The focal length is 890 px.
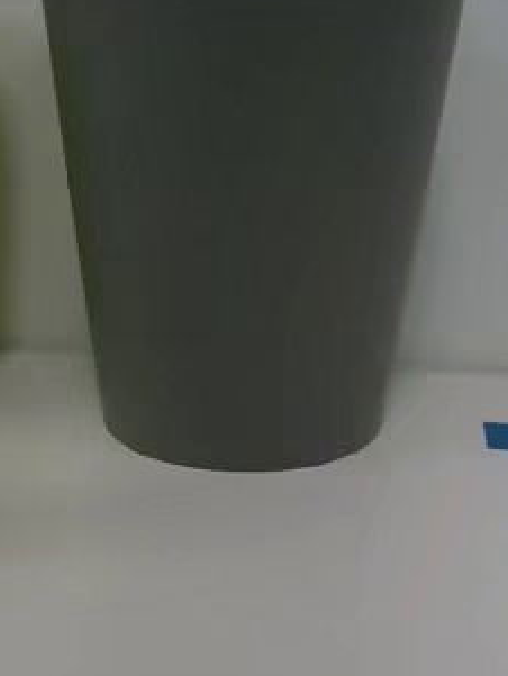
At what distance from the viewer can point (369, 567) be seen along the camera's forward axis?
35.4 cm

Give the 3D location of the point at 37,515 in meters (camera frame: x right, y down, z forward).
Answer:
(-0.098, 0.080, 0.385)

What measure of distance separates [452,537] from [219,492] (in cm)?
10.8

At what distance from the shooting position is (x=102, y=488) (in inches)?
16.33

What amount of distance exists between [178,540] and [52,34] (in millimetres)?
234

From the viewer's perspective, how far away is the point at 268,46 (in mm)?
367

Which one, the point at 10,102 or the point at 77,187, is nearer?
the point at 77,187

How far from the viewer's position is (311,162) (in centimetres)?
39.0

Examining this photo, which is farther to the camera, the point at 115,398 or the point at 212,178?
the point at 115,398

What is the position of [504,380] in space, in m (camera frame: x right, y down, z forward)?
(0.158, 0.029, 0.577)

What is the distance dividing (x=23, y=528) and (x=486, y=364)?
34.2cm

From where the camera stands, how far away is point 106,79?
0.388m

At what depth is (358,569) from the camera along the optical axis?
13.83 inches

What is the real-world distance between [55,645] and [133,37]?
241mm

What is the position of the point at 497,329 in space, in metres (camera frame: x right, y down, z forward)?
(0.155, -0.004, 0.588)

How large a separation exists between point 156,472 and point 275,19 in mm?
209

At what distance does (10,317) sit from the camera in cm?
61.2

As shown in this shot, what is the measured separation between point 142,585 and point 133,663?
5.1 cm

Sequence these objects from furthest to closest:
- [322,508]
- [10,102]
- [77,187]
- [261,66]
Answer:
[10,102] > [77,187] > [322,508] > [261,66]

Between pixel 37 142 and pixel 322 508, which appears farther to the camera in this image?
pixel 37 142

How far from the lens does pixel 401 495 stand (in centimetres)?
41.8

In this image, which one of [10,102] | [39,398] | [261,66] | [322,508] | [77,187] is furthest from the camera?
[10,102]

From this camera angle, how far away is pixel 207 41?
14.40 inches
